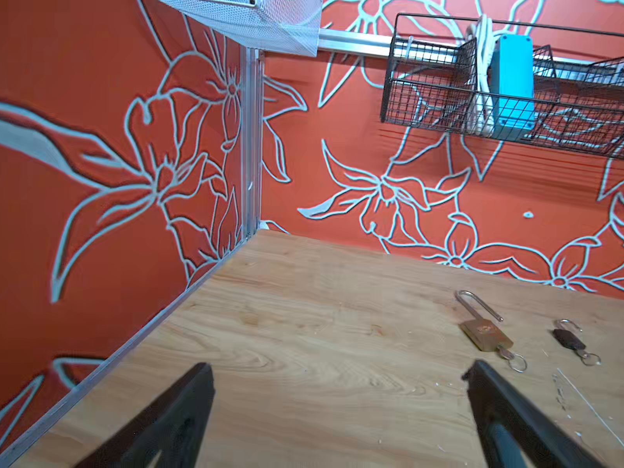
Work out how far point (264,78) is from the key at (507,354). (Unit: centimetres)
64.2 centimetres
In this image, which is closer: point (422,45) or the key at (507,354)?
The key at (507,354)
Point (94,181) or point (578,245): which one is farther away from the camera?
Point (578,245)
Measure the straight-line distance from point (94,181) to point (578,245). (Unit: centimetres)
84.6 centimetres
